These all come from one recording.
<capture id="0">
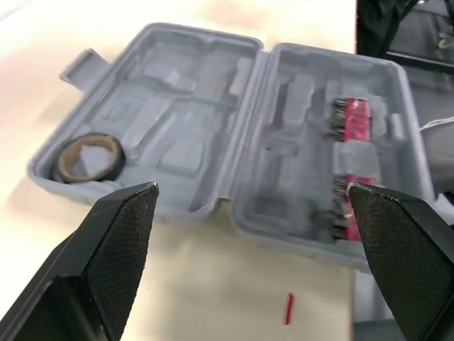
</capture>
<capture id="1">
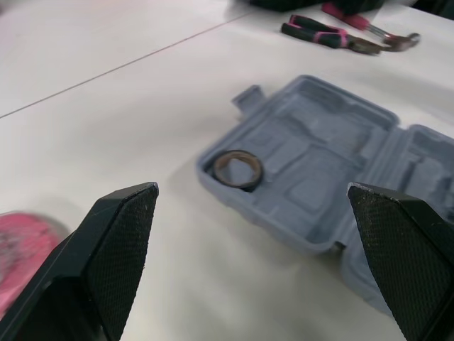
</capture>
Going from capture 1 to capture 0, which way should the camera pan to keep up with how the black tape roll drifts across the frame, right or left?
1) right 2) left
2)
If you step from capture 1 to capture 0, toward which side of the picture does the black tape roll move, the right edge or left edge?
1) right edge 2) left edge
2)
